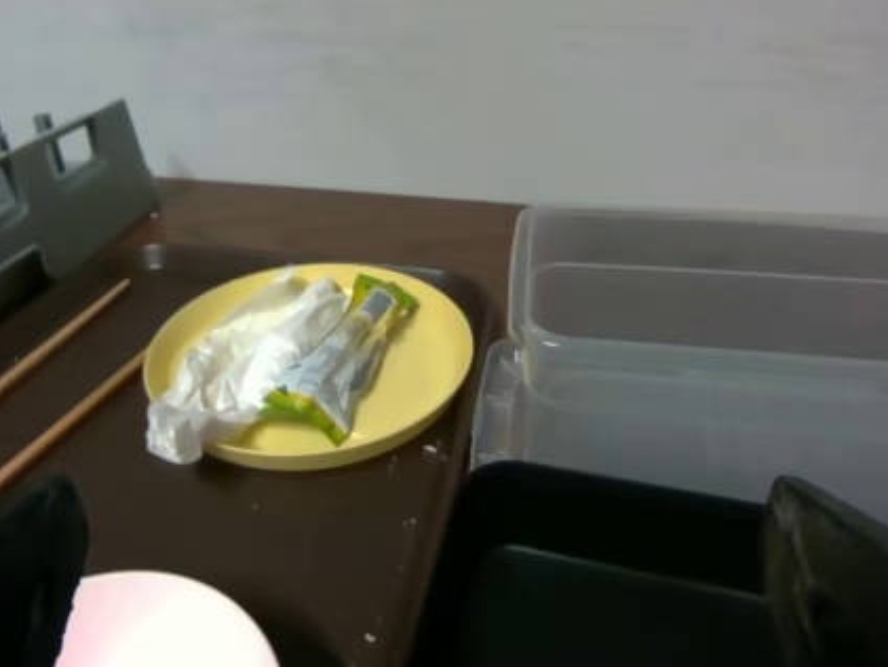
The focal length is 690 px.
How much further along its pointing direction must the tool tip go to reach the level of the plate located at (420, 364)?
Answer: about 10.4 in
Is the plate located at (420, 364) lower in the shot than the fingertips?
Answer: no
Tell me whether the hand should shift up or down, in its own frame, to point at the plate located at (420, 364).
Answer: down
